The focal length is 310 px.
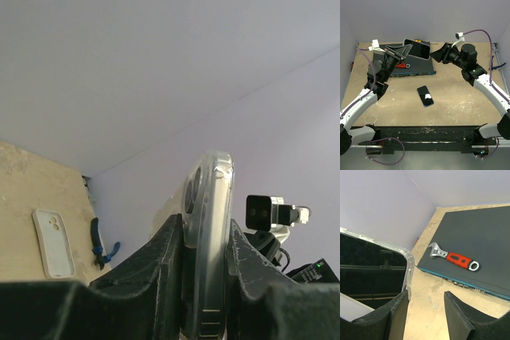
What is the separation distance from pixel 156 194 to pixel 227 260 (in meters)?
0.83

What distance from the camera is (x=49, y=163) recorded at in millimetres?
826

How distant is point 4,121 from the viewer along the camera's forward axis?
0.67 meters

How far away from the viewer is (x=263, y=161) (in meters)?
0.82

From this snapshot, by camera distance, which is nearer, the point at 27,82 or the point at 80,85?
the point at 27,82

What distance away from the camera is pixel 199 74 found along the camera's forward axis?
2.430ft

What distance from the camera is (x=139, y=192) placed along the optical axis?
0.94 m

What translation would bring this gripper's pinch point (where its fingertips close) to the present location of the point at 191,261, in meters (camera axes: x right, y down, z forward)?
(-0.012, 0.001, -0.058)

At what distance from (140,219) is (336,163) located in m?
0.57

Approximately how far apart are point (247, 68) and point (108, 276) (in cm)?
79.1

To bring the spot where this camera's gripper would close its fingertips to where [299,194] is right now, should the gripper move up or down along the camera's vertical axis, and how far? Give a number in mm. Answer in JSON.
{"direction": "down", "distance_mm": 39}

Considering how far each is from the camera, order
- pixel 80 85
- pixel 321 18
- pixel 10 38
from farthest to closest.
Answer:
pixel 321 18
pixel 80 85
pixel 10 38

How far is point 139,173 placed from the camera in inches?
37.83

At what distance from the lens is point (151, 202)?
919 mm

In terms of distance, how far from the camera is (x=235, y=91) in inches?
33.41

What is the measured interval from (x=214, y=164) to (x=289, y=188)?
0.73 m

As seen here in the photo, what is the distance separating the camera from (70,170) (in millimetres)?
902

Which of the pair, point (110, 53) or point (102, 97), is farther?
point (102, 97)

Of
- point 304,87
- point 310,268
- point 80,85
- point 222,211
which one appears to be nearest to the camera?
point 222,211

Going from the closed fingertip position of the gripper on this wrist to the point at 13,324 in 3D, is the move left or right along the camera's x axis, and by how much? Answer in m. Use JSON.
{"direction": "left", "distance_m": 0.034}

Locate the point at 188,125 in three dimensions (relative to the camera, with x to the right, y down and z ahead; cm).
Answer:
(5.8, -13.6, 92.6)

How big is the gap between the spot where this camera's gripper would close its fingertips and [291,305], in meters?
0.12

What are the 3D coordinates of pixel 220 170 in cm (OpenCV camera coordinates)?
(1.9, 0.0, 11.1)

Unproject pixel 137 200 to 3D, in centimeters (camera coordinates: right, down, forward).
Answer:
(-9.4, 9.2, 93.8)

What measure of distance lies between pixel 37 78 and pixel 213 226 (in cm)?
58.9

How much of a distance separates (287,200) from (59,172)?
0.60m

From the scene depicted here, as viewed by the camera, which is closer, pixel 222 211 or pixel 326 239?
pixel 222 211
